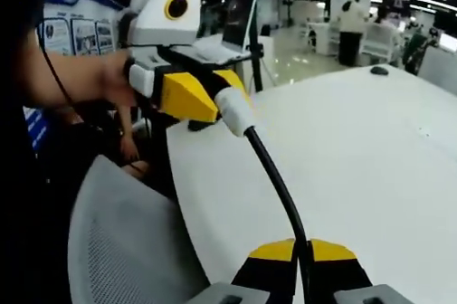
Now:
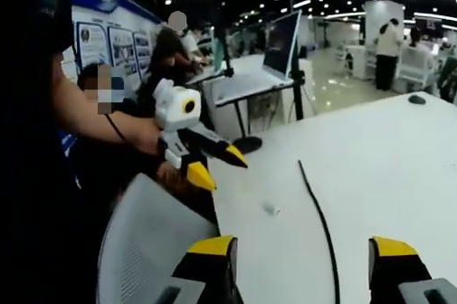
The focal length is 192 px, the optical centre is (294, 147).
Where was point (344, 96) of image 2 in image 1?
[306, 71]
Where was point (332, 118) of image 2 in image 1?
[291, 88]
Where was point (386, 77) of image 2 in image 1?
[351, 53]
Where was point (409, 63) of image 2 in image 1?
[374, 39]
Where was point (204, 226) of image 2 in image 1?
[166, 205]
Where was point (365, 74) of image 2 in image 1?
[328, 50]
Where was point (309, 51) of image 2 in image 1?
[272, 29]
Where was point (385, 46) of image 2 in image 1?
[349, 22]
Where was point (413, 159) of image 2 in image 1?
[374, 125]
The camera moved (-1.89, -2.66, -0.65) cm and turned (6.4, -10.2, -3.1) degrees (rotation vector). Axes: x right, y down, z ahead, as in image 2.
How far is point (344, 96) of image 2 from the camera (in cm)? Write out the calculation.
In image 1: (306, 71)
Lens distortion: small
Corrected for the turn = (306, 71) rotated by (-6.4, 10.2, 3.1) degrees = (344, 95)
Parallax in y = 95 - 96 = -1 px, too small to triangulate
Depth ≈ 309.7 cm
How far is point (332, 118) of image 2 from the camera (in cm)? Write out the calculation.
In image 1: (291, 88)
Lens distortion: small
Corrected for the turn = (291, 88) rotated by (-6.4, 10.2, 3.1) degrees = (328, 111)
Parallax in y = 111 - 118 = -7 px, too small to triangulate
Depth ≈ 69.8 cm
